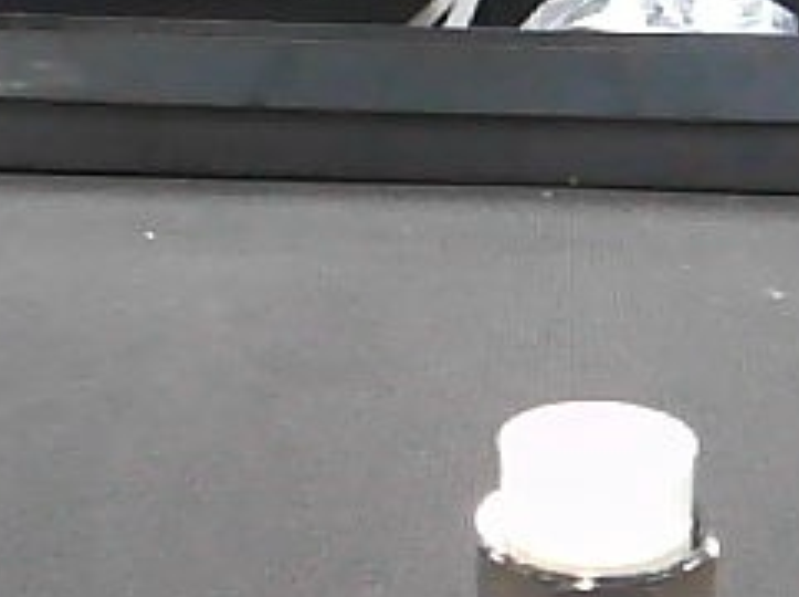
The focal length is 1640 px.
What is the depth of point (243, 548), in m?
0.503
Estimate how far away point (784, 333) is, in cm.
69.6
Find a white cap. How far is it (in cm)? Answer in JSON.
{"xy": [591, 499], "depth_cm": 27.6}
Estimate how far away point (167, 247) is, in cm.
79.4
